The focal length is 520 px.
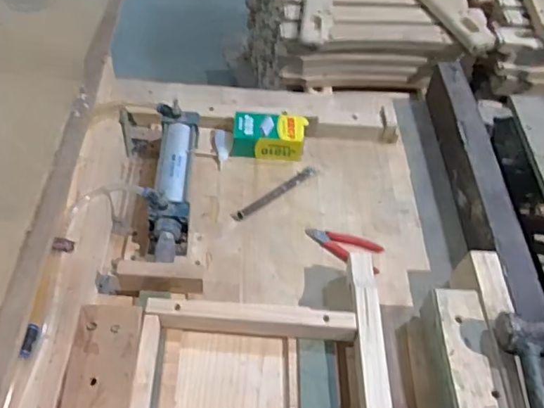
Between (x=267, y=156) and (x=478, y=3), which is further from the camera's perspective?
(x=478, y=3)

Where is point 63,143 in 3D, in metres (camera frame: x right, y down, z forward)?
(-0.288, -0.084, 0.692)

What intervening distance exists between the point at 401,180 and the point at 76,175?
54.0 centimetres

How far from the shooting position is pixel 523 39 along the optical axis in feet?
4.064

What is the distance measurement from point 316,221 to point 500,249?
0.264 m

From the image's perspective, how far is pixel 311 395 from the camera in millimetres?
655

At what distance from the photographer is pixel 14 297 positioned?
539 millimetres

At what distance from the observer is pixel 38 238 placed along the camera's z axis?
592mm

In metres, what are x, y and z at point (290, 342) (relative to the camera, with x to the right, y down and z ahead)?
(0.024, 0.185, 0.694)

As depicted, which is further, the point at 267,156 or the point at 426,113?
the point at 426,113

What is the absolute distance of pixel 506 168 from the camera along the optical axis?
2.791 feet

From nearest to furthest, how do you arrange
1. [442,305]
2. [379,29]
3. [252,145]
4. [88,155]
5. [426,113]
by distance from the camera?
1. [442,305]
2. [88,155]
3. [252,145]
4. [426,113]
5. [379,29]

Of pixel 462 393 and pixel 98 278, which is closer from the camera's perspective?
pixel 462 393

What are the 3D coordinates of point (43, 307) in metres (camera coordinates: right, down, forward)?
(-0.281, 0.127, 0.608)

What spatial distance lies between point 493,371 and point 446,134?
1.425ft

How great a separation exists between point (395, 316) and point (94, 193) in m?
0.464

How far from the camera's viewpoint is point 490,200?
79.5 cm

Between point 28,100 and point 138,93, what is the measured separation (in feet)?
0.843

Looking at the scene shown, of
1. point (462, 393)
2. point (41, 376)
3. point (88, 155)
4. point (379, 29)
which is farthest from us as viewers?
point (379, 29)

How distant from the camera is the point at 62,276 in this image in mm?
643

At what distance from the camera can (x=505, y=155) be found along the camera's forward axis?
0.892 meters

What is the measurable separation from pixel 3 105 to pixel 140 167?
0.237m

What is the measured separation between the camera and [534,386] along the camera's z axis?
0.609 m
